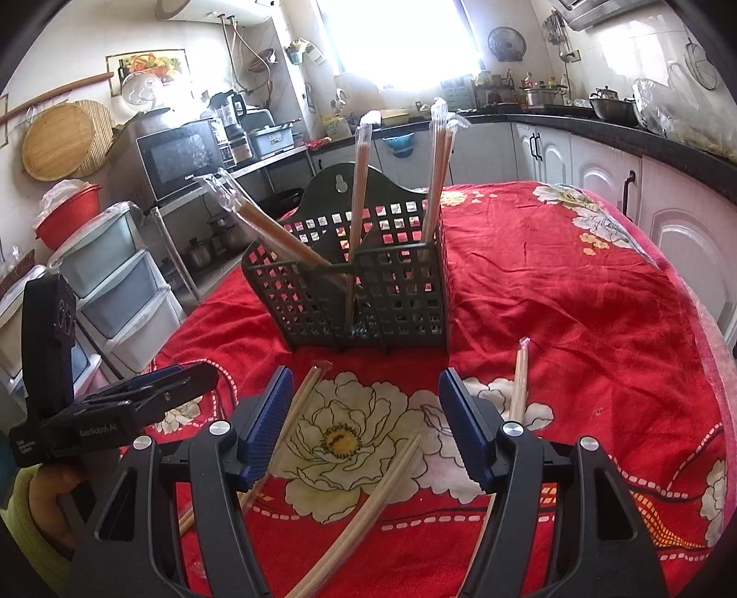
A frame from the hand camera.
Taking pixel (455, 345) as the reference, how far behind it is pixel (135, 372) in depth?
44.0 centimeters.
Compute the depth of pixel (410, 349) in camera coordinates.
25.5 centimeters.
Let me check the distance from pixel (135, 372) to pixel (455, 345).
97.3 centimeters.
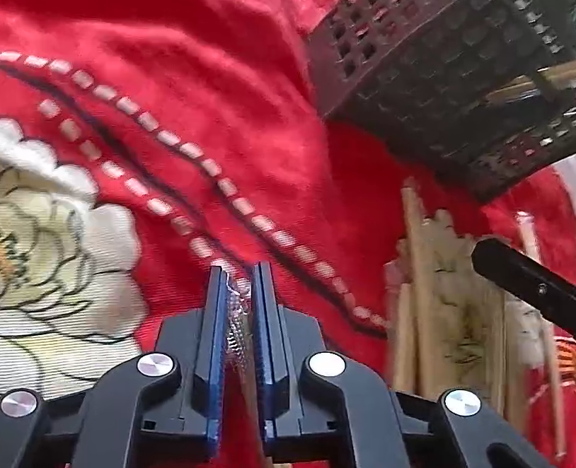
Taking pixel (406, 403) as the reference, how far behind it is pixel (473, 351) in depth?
13.3 centimeters.
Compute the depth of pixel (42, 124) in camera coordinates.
11.1 centimeters.
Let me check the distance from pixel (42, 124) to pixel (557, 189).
52.0 centimeters.
